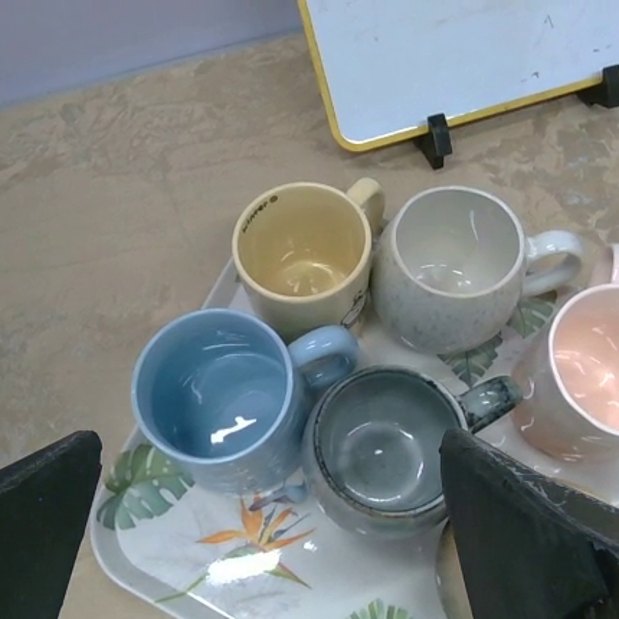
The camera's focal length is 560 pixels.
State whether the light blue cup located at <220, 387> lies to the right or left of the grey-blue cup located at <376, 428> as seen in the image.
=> left
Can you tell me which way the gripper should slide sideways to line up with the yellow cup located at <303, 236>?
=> right
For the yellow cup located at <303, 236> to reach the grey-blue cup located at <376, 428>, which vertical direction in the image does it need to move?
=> down
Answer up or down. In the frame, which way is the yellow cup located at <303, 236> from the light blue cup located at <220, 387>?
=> up
